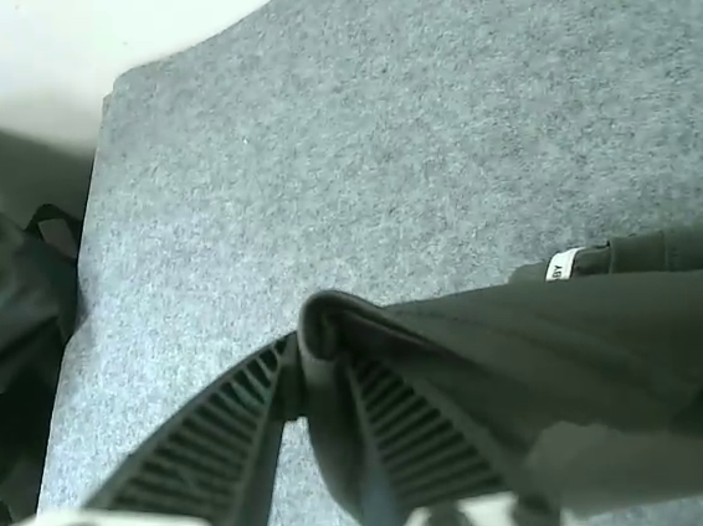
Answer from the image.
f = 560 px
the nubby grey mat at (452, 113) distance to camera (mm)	324
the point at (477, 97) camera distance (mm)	318
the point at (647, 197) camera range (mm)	251
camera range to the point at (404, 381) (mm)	110
